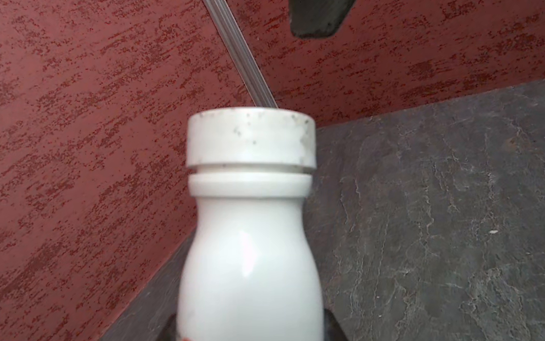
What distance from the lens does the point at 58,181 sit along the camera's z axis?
1.531 ft

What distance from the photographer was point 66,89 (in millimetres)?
480

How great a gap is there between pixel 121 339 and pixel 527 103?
1.898ft

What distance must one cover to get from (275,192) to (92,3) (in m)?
0.586

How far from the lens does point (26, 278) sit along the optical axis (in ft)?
1.426

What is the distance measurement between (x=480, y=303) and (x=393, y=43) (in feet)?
1.456

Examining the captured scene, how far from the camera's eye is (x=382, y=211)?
0.412m

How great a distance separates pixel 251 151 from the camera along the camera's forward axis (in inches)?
2.85

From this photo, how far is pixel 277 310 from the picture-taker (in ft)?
0.235

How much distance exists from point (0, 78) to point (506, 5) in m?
0.700

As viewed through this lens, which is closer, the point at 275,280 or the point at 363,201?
the point at 275,280

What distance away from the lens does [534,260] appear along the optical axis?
0.943 feet

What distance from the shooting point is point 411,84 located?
2.065 feet

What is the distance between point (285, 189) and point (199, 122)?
0.92 inches

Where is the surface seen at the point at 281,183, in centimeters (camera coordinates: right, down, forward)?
(0.2, 0.2, 7.4)

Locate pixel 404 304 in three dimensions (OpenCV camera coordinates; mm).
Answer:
(108, 102, 308)

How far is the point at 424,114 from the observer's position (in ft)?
1.780

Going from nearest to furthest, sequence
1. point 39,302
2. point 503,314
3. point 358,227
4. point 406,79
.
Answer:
1. point 503,314
2. point 358,227
3. point 39,302
4. point 406,79

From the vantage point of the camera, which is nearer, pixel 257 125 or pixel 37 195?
pixel 257 125

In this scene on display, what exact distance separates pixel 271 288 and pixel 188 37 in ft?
2.186

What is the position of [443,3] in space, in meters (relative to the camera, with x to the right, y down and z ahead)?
(0.262, -0.242, 0.532)

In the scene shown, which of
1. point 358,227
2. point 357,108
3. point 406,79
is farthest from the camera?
point 357,108

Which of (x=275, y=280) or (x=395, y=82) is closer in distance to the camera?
(x=275, y=280)
